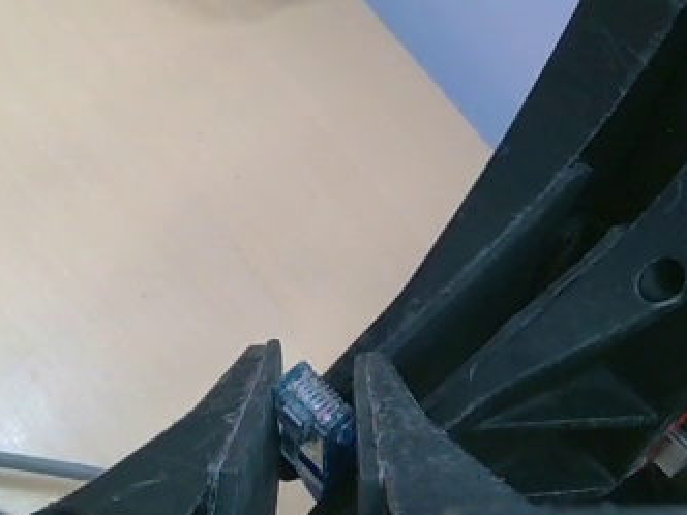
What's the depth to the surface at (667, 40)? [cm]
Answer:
15.2
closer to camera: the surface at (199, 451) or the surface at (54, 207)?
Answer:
surface at (199, 451)
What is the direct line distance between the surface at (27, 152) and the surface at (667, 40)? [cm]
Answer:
34.8
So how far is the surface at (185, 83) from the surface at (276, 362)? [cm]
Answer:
41.9
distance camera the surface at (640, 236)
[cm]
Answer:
14.6
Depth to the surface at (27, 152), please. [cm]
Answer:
41.9
